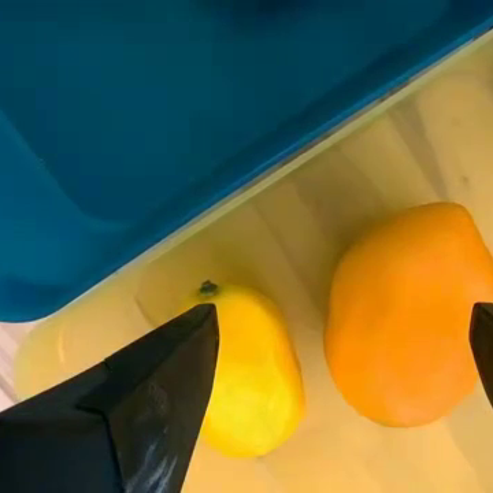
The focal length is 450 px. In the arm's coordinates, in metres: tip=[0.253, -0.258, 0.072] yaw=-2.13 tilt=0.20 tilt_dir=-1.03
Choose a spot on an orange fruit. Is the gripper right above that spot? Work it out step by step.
Orange fruit: pixel (415, 273)
Spot straight below the gripper: (329, 291)
Gap right in the picture ≈ 0.024 m
Gap up in the picture ≈ 0.008 m
Picture right, in the arm's axes = (cos(yaw), sin(yaw)) = (cos(-2.13), sin(-2.13)) = (-0.531, -0.848)
Picture up, in the arm's axes = (-sin(yaw), cos(yaw)) = (0.848, -0.531)
Move = gap right * picture right + gap up * picture up = 0.024 * (-0.531, -0.848) + 0.008 * (0.848, -0.531) = (-0.006, -0.025) m
Target = tip + move = (0.253, -0.258) + (-0.006, -0.025) = (0.247, -0.283) m
Length of the move = sqrt((-0.006)^2 + (-0.025)^2) = 0.026 m
Lined up (within 0.02 m)? 0.026 >= 0.02, so no
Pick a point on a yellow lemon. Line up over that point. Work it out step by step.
Yellow lemon: pixel (254, 415)
Spot straight below the gripper: (329, 291)
Gap right in the picture ≈ -0.025 m
Gap up in the picture ≈ -0.044 m
Picture right, in the arm's axes = (cos(yaw), sin(yaw)) = (cos(-2.13), sin(-2.13)) = (-0.531, -0.848)
Picture up, in the arm's axes = (-sin(yaw), cos(yaw)) = (0.848, -0.531)
Move = gap right * picture right + gap up * picture up = -0.025 * (-0.531, -0.848) + (-0.044) * (0.848, -0.531) = (-0.024, 0.045) m
Target = tip + move = (0.253, -0.258) + (-0.024, 0.045) = (0.229, -0.213) m
Length of the move = sqrt((-0.024)^2 + 0.045^2) = 0.051 m
Lined up before the move (within 0.02 m)? 0.051 >= 0.02, so no
